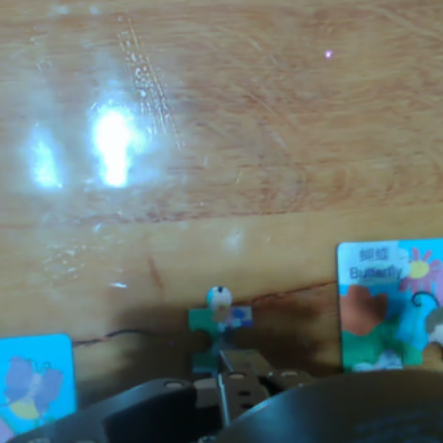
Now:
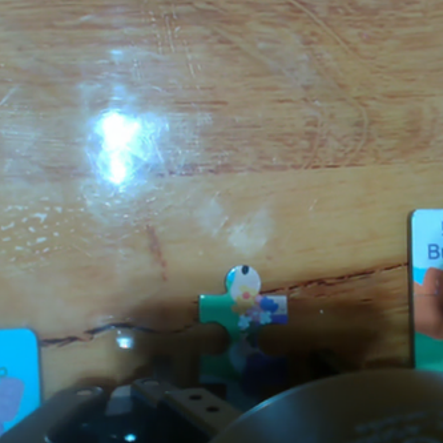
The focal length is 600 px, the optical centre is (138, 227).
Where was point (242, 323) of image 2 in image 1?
[220, 328]
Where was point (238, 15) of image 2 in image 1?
[211, 104]
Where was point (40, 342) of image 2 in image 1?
[73, 343]
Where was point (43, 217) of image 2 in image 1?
[72, 253]
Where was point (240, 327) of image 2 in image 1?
[218, 331]
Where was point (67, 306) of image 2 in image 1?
[91, 317]
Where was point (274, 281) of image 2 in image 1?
[241, 296]
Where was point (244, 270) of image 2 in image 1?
[219, 290]
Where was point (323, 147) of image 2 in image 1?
[274, 198]
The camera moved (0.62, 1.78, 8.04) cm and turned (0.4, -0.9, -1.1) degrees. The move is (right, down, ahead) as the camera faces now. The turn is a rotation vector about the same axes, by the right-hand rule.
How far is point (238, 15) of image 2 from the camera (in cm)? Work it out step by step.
Same point in image 1: (211, 104)
Lens distortion: small
Corrected for the turn = (211, 104) rotated by (-0.4, 0.9, 1.1) degrees = (223, 110)
Shift in y = 110 - 15 = 95 px
Pixels from centre = 110 - 227 = -117 px
Depth = (focal length * move down - pixels from centre * move ahead) / shift = (600 * 1.78 - (-117) * 8.04) / 95 = (1068 - (-940.68)) / 95 = 2008.68 / 95 = 21.1 cm
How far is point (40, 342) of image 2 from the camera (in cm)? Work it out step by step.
Same point in image 1: (73, 343)
Lens distortion: small
Corrected for the turn = (73, 343) rotated by (-0.4, 0.9, 1.1) degrees = (80, 346)
Shift in x = 80 - 40 = 40 px
Pixels from centre = 80 - 138 = -58 px
Depth = (focal length * move right - pixels from centre * move ahead) / shift = (600 * 0.62 - (-58) * 8.04) / 40 = (372 - (-466.32)) / 40 = 838.32 / 40 = 21.0 cm
